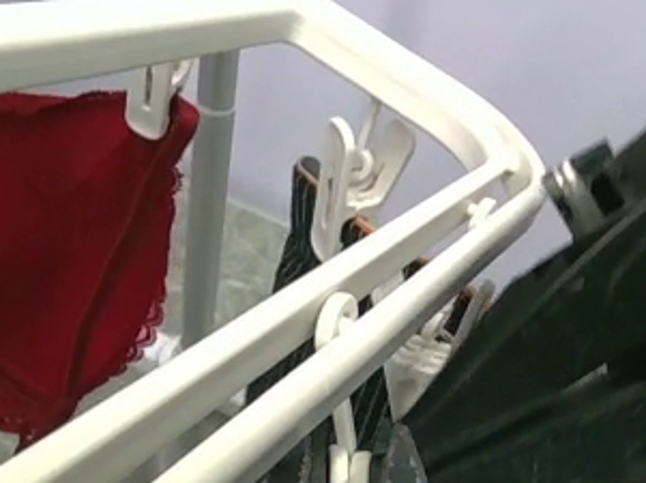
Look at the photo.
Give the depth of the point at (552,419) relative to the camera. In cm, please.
14.8 cm
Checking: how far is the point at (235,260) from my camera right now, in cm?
80.9 cm
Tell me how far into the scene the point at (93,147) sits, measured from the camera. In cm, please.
32.3 cm
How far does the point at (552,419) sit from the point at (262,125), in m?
0.759 m
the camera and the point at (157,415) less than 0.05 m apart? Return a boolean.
false
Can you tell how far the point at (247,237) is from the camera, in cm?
84.3 cm
